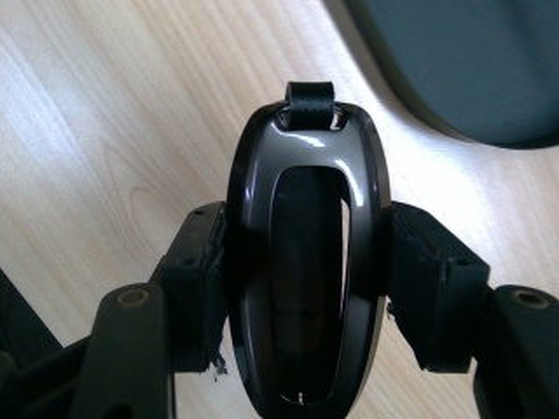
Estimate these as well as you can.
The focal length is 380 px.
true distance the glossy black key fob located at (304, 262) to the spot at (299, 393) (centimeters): 3
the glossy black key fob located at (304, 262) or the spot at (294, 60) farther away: spot at (294, 60)
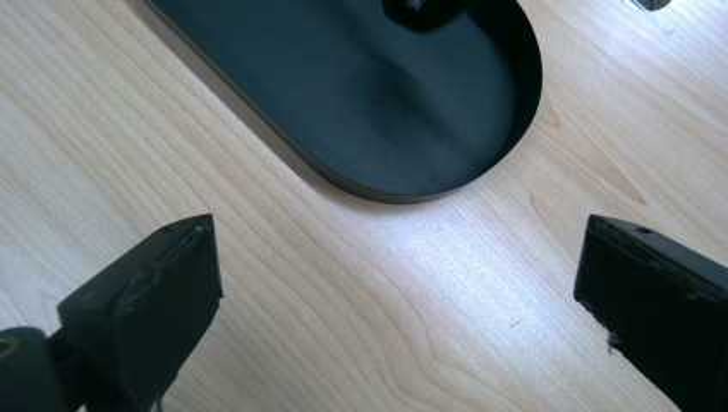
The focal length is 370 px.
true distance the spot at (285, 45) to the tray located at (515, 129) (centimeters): 15
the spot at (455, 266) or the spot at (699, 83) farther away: spot at (699, 83)
